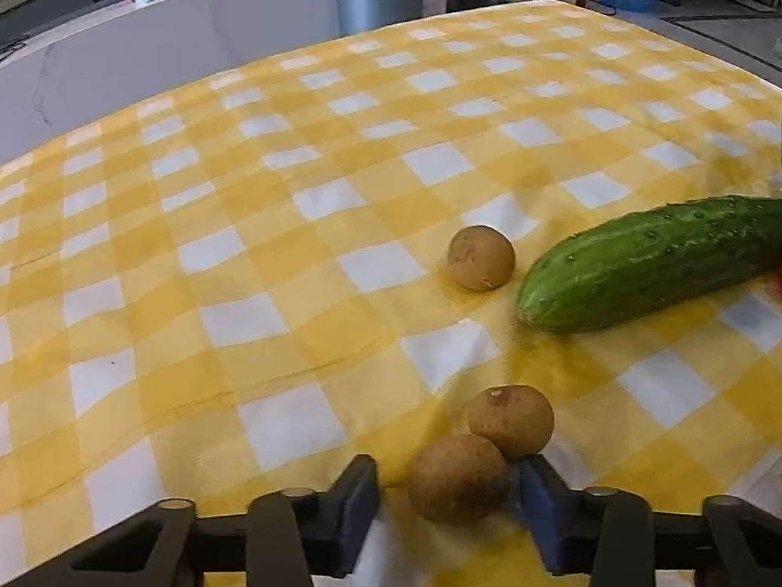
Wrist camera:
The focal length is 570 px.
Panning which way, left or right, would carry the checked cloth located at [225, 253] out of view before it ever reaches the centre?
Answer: right
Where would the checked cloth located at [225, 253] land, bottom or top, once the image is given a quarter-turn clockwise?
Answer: top
